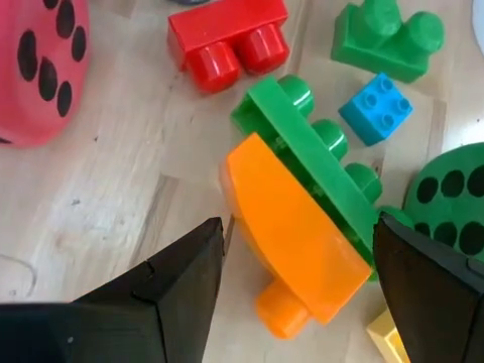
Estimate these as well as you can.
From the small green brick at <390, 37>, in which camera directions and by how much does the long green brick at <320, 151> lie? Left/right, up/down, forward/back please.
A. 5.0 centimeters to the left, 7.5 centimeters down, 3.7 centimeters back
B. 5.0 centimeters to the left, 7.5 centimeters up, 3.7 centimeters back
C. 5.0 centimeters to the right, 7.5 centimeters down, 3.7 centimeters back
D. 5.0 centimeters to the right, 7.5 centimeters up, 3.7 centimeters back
A
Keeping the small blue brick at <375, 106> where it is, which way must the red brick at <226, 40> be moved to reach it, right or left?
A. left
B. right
B
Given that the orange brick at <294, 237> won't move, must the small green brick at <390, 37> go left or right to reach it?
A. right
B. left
B
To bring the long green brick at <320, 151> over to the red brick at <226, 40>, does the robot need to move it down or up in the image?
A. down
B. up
B
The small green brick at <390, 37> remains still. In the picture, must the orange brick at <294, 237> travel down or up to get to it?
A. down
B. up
B
